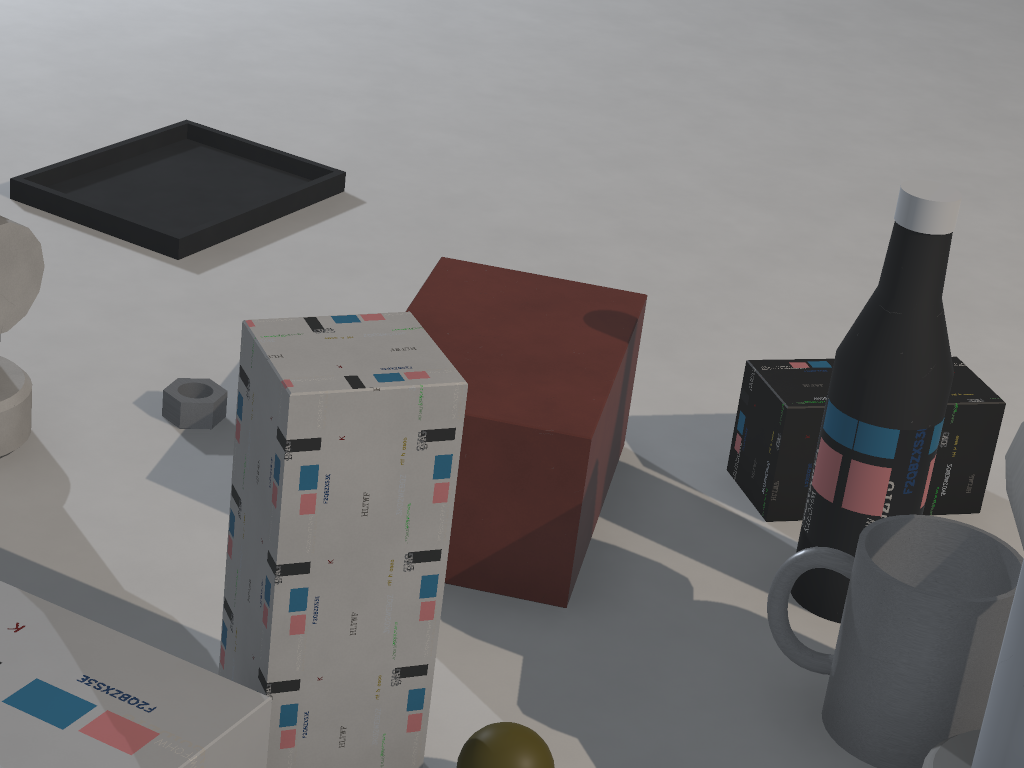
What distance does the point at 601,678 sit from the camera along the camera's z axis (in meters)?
1.035

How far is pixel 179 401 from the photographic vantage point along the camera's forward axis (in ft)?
3.981

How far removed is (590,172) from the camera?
1701 millimetres

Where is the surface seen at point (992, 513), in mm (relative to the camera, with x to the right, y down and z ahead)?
(281, 76, 1243)

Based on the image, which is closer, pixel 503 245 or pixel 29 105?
pixel 503 245

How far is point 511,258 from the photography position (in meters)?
1.515

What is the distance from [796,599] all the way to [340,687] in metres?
0.321

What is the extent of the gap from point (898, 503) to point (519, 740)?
27.4cm

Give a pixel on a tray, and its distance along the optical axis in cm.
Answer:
(178,188), 155.5 cm

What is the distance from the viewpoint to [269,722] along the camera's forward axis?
2.860 feet

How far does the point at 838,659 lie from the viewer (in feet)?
3.294

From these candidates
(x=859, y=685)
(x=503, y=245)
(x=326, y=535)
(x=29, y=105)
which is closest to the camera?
(x=326, y=535)

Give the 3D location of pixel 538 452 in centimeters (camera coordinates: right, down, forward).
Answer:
(1.3, 3.4, 105.7)

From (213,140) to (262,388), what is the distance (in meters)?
0.817

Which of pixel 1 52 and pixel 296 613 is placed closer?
pixel 296 613

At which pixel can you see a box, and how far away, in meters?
(531,418), 1.060 meters

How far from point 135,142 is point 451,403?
0.815 metres

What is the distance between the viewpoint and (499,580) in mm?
1091

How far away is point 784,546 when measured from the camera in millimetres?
1177
